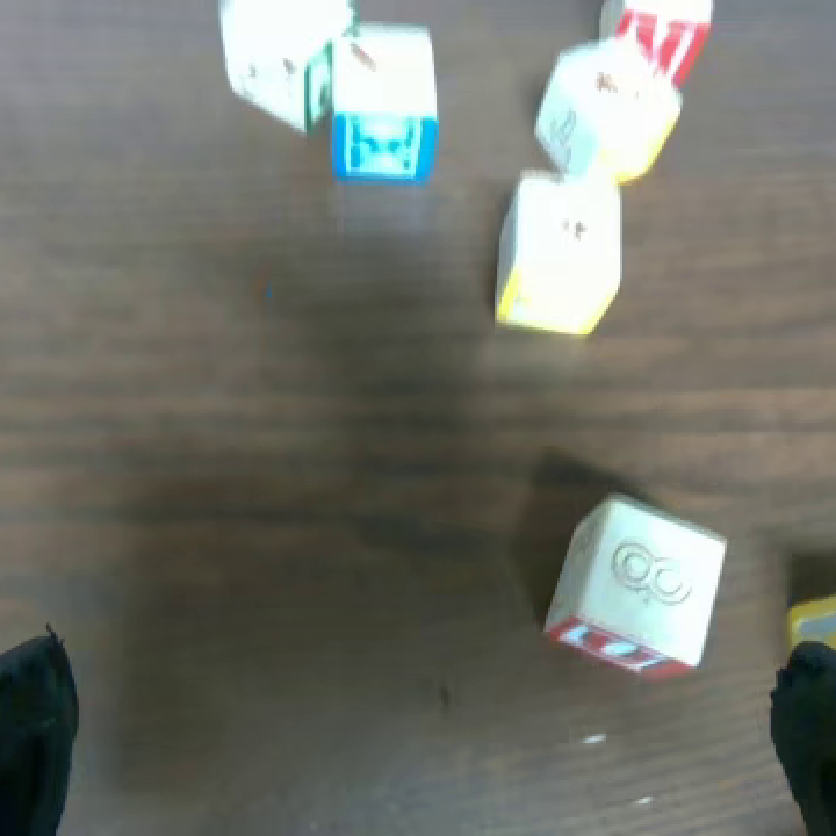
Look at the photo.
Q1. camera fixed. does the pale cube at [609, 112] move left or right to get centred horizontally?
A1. Left

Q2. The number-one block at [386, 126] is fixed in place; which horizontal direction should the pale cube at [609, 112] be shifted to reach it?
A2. Left

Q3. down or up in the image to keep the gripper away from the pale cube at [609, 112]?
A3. Down

